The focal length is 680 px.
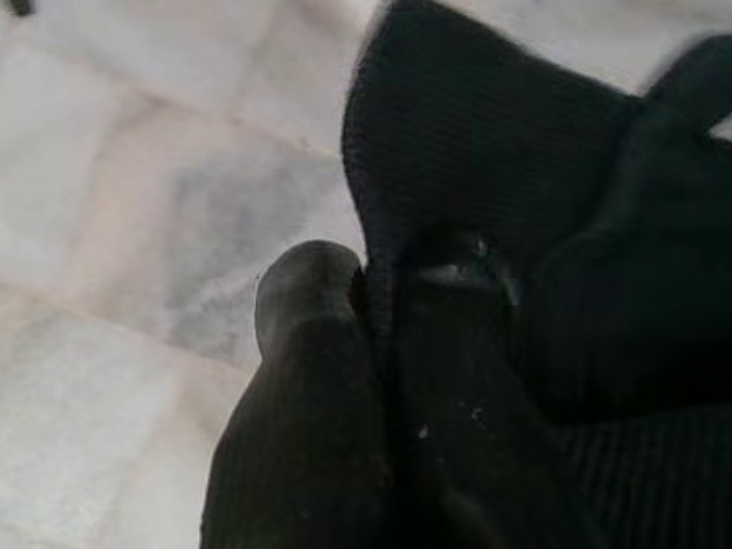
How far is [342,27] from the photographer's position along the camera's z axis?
76.3 cm

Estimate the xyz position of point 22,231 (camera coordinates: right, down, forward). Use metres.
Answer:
(-0.375, -0.047, 0.711)

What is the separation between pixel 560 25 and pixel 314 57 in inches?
11.38

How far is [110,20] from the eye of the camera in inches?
29.51

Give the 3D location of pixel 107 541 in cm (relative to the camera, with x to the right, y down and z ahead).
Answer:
(-26.7, 27.6, 68.8)

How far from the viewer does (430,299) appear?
0.08m

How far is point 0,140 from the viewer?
72.2cm

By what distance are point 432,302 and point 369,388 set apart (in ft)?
0.06

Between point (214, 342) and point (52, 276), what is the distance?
0.19 metres

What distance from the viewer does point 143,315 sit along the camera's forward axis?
0.71 metres

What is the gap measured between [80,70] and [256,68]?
20.0cm

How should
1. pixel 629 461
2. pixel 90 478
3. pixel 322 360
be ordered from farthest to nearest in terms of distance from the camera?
pixel 90 478 > pixel 629 461 > pixel 322 360

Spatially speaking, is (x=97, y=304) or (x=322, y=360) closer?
(x=322, y=360)

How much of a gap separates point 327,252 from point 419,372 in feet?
0.09

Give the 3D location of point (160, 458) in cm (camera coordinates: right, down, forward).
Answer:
(-21.5, 19.2, 69.9)

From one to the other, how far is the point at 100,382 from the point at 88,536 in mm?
157

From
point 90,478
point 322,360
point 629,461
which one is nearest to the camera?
point 322,360

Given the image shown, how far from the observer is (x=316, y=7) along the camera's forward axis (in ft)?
2.51

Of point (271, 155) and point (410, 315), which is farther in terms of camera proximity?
point (271, 155)

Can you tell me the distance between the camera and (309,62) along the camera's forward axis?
2.473 feet

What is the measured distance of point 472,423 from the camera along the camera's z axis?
6.2 cm

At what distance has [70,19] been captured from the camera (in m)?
0.75

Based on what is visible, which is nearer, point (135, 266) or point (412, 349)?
point (412, 349)
